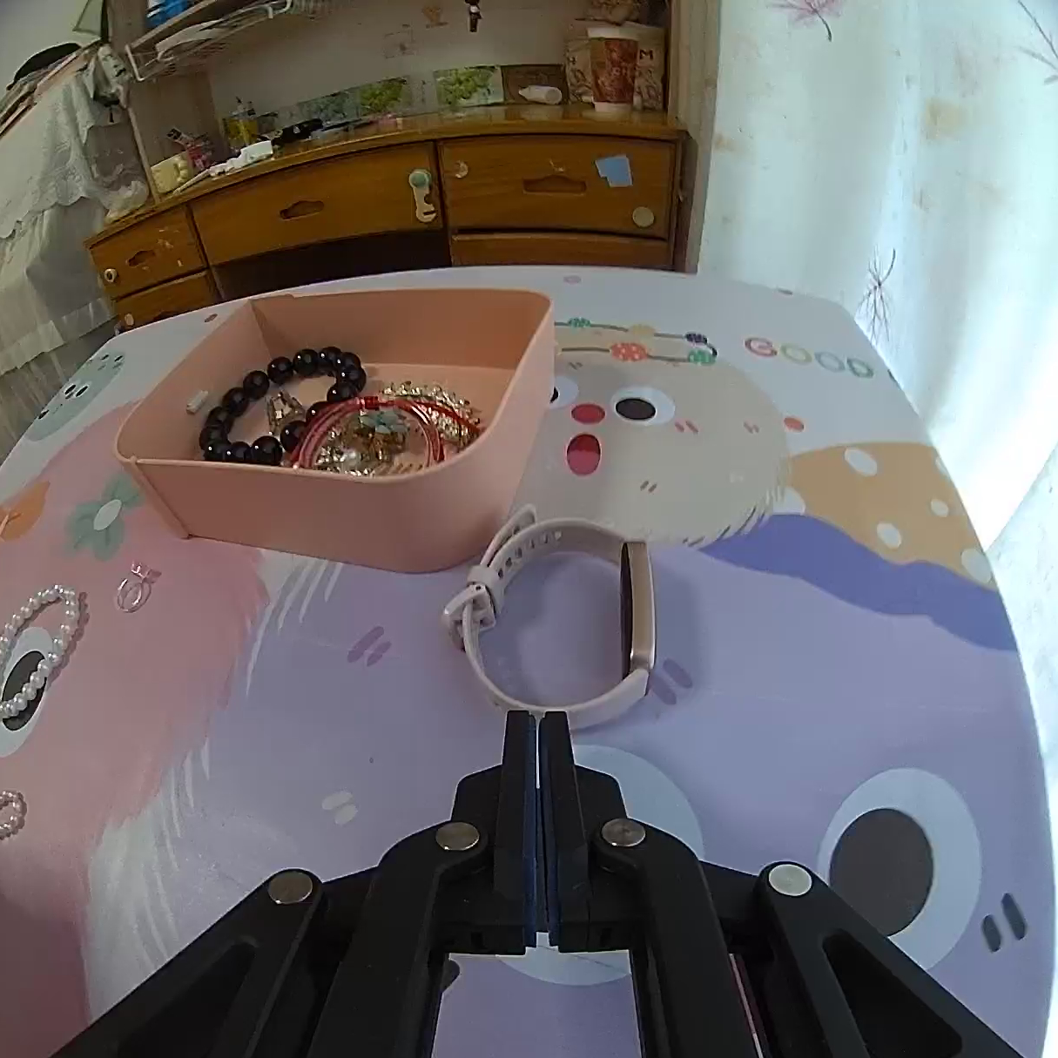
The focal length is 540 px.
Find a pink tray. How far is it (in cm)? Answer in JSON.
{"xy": [475, 343], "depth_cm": 24.0}
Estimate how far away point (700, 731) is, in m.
0.150
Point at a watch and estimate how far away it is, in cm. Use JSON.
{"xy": [524, 540], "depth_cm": 18.1}
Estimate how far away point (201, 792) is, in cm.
14.3
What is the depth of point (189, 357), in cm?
20.9
